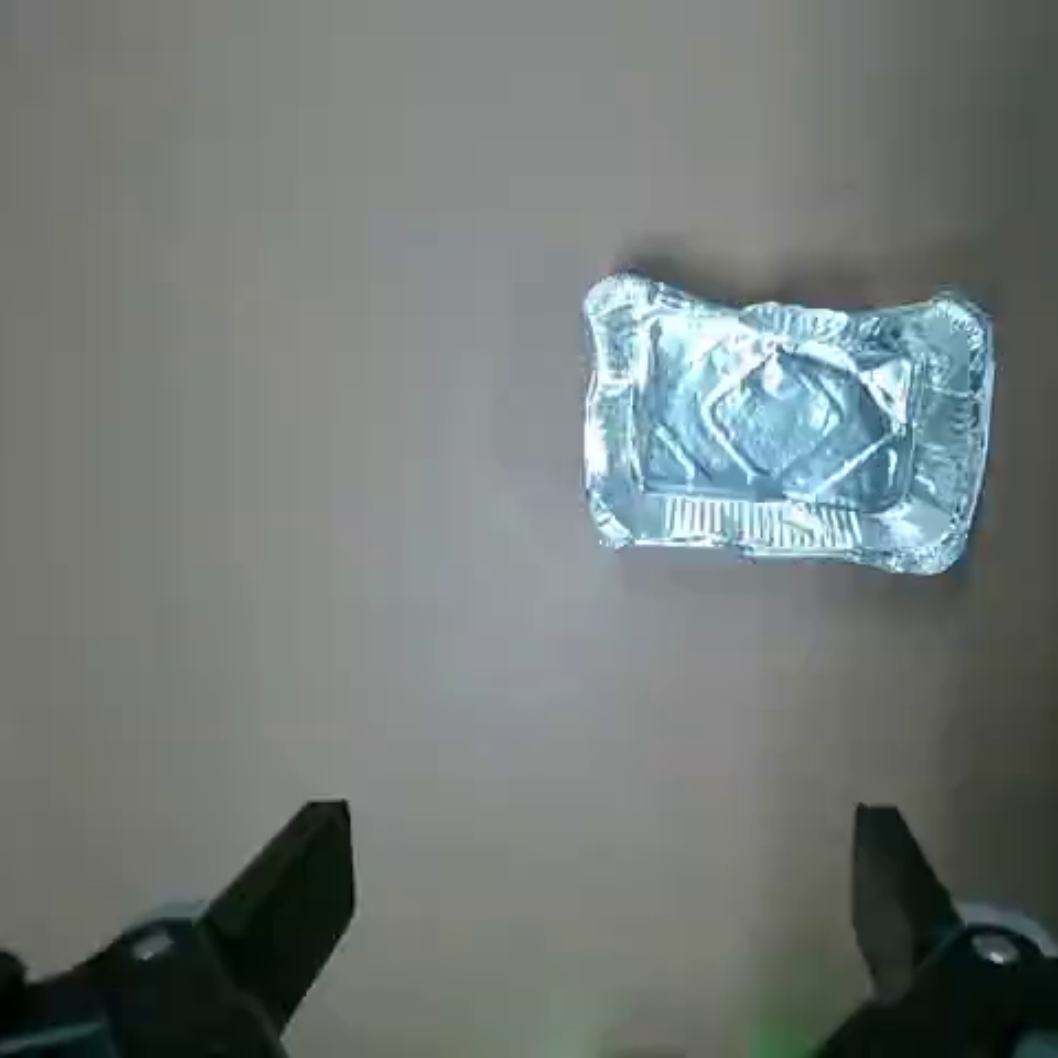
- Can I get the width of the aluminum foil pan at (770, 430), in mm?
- I'd say 142 mm.
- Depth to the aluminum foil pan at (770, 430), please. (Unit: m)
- It's 0.524 m away.
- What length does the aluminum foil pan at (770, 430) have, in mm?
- That's around 227 mm.
